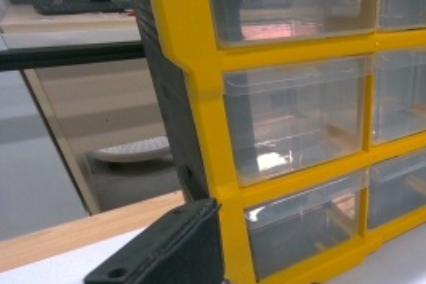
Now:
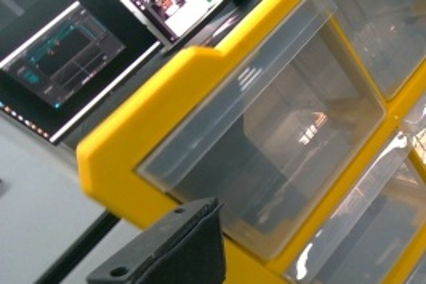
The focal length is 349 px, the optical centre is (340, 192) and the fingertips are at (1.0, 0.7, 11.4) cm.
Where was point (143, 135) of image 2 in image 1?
out of view
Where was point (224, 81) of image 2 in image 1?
out of view
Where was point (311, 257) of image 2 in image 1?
[253, 79]
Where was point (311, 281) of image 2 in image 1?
[237, 98]
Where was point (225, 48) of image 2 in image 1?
out of view
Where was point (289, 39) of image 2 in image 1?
out of view
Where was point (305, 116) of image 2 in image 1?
out of view
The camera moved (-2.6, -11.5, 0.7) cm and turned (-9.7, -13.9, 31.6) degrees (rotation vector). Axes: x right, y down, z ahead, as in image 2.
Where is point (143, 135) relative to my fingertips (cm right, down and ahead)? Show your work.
Same point in image 1: out of view, so can't triangulate
Depth ≈ 13.5 cm
Right of the camera = (x - centre x) · depth / focal length = (143 - 340) · 13.5 / 349 = -7.6 cm
Down from the camera = (y - centre y) · depth / focal length = (135 - 192) · 13.5 / 349 = -2.2 cm
From the fingertips = (right, down, depth) - fingertips = (-7.6, -2.2, 13.5) - (1.0, 0.7, 11.4) = (-8.6, -2.9, 2.1) cm
Between the fingers? no
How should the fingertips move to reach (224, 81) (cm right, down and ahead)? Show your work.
Same point in image 1: out of view, so can't triangulate
Depth ≈ 14.8 cm
Right of the camera = (x - centre x) · depth / focal length = (224 - 340) · 14.8 / 349 = -4.9 cm
Down from the camera = (y - centre y) · depth / focal length = (81 - 192) · 14.8 / 349 = -4.7 cm
From the fingertips = (right, down, depth) - fingertips = (-4.9, -4.7, 14.8) - (1.0, 0.7, 11.4) = (-5.9, -5.4, 3.4) cm
Between the fingers? no
